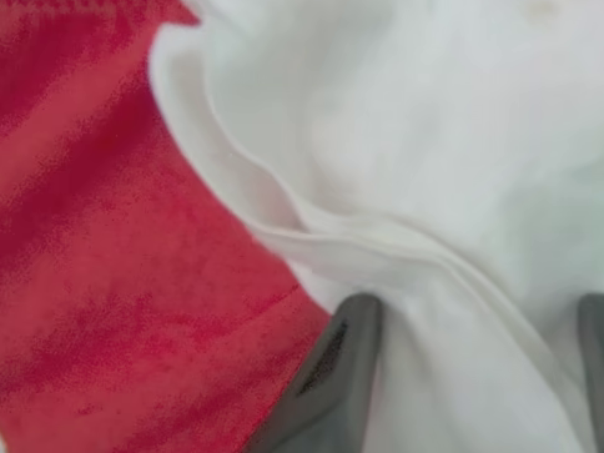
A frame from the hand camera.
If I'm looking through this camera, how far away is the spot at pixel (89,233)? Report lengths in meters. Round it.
0.11
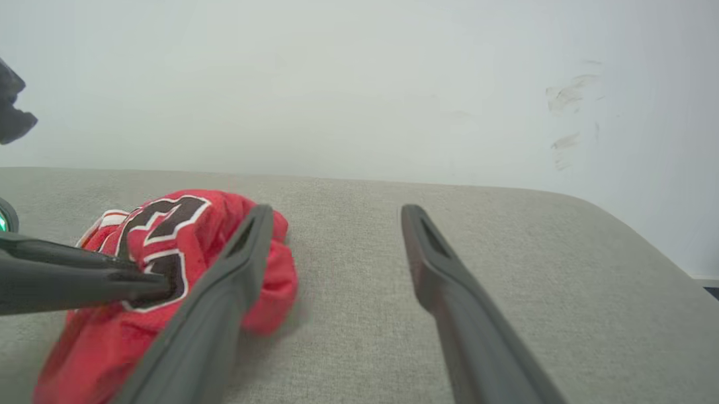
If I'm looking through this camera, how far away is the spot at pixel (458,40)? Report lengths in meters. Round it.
0.55
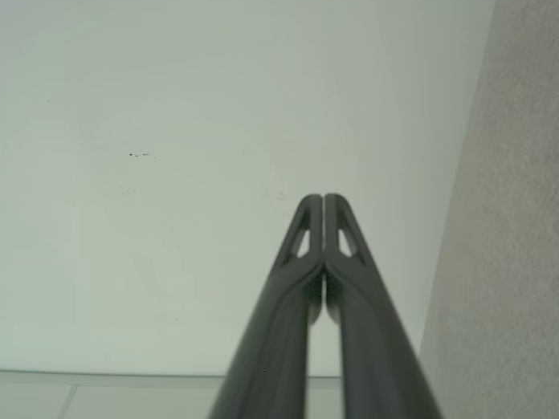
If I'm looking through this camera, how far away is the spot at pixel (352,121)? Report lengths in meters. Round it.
0.55
